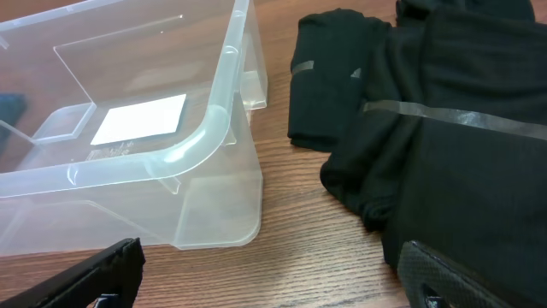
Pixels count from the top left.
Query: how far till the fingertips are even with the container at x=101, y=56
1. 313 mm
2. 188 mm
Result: 1
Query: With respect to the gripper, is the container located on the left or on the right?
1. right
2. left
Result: 2
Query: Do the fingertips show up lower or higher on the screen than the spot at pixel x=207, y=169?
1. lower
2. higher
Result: 1
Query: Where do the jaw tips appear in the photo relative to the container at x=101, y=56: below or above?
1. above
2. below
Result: 2
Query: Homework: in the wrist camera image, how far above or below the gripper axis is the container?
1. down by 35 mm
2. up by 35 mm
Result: 2
